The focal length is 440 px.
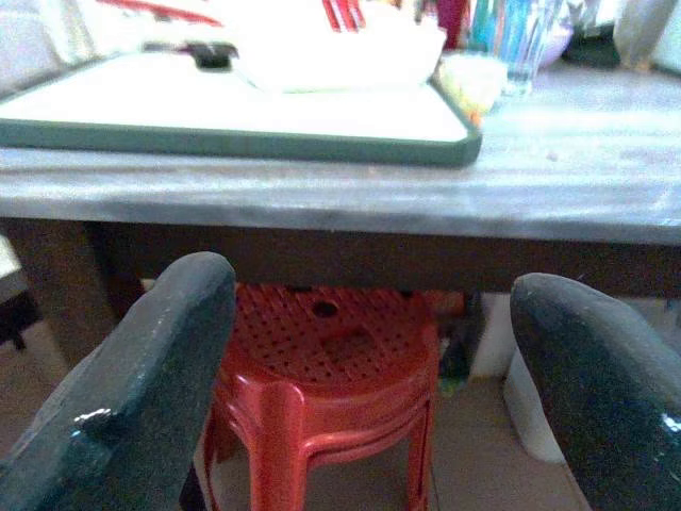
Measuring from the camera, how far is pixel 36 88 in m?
0.38

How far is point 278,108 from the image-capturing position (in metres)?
0.36

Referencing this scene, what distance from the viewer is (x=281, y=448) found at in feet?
1.60

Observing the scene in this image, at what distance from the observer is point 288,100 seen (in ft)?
1.25

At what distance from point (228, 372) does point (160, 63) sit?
352 millimetres

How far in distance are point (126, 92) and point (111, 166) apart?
124 mm

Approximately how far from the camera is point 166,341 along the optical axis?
6.6 cm

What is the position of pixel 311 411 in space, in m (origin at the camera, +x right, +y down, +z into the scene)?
(-0.035, 0.169, 0.469)

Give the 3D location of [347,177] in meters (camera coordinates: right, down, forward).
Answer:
(0.003, -0.053, 0.297)

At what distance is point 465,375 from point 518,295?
3.359 feet

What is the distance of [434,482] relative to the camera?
84.6 cm

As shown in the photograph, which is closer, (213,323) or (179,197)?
(213,323)

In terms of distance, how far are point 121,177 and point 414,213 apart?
0.19 metres

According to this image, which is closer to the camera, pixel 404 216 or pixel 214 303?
pixel 214 303

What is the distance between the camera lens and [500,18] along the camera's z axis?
534 mm

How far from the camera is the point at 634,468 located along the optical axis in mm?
62

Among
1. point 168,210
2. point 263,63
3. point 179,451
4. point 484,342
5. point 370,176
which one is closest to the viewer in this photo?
point 179,451

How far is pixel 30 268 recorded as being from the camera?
1.059 ft

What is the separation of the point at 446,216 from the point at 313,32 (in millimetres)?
238

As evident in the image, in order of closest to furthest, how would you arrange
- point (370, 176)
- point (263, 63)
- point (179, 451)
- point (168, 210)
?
point (179, 451) → point (168, 210) → point (370, 176) → point (263, 63)

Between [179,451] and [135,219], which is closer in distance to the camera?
[179,451]

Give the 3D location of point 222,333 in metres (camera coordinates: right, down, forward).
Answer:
(-0.026, 0.017, 0.093)

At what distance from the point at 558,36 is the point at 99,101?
61.7 centimetres
